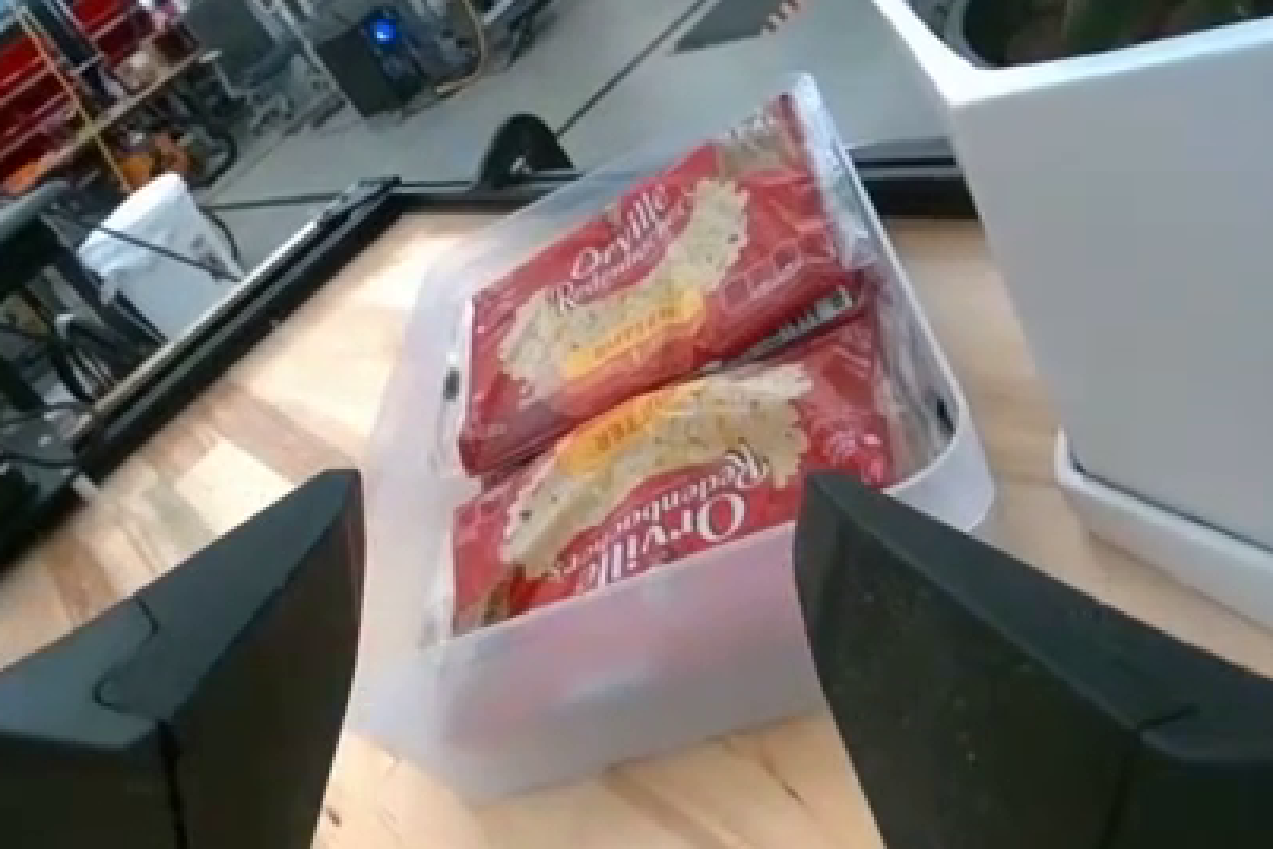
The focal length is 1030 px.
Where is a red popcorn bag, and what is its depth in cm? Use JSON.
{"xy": [720, 245], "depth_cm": 34.7}
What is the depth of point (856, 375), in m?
0.28
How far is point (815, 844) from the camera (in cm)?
23.8
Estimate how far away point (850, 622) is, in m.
0.09
